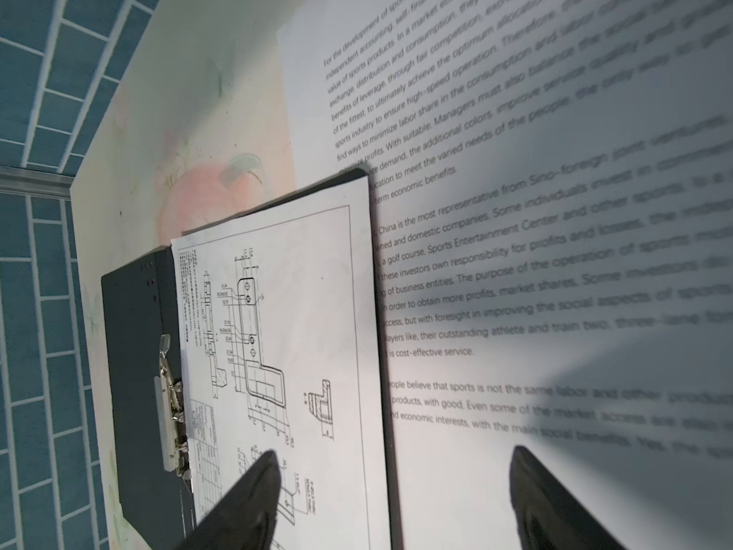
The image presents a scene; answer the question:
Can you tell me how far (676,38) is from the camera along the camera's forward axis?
0.244 ft

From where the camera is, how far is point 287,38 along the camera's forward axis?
0.176 meters

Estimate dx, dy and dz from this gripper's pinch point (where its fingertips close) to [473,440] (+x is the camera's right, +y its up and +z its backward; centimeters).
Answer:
(3.4, -0.4, -1.8)

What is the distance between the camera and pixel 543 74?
0.310 feet

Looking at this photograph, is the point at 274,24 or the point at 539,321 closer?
the point at 539,321

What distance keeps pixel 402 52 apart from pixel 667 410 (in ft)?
0.478

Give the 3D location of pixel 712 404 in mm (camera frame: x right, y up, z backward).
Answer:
(87, -30, -69)

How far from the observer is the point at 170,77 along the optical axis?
28.1 cm

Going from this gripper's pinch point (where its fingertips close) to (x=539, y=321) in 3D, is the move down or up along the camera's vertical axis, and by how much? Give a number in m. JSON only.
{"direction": "up", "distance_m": 0.040}

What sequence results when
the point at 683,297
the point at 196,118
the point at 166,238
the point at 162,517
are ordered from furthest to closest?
the point at 162,517 > the point at 166,238 > the point at 196,118 > the point at 683,297

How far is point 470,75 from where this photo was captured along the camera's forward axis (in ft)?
0.359

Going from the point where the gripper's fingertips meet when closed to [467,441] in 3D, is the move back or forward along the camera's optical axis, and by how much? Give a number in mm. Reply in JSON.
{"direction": "forward", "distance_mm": 20}

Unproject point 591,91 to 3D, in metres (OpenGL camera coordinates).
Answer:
(0.066, 0.050, -0.086)

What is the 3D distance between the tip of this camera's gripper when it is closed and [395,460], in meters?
0.048

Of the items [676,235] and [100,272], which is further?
[100,272]

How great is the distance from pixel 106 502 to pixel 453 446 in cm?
67.1

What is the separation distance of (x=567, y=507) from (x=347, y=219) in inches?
4.84

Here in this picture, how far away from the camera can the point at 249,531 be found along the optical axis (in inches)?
2.89

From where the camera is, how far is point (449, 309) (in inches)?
4.56

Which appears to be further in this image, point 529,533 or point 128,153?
point 128,153

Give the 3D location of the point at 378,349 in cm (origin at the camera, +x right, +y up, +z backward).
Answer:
(0.6, -3.2, -13.7)

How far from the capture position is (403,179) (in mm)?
128

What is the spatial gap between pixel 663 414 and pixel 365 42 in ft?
0.547

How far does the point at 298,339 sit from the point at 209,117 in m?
0.173

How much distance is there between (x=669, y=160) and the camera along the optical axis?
0.246 ft

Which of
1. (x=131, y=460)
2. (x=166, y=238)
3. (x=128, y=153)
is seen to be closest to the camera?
(x=166, y=238)

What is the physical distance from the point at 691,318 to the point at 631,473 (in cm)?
4.4
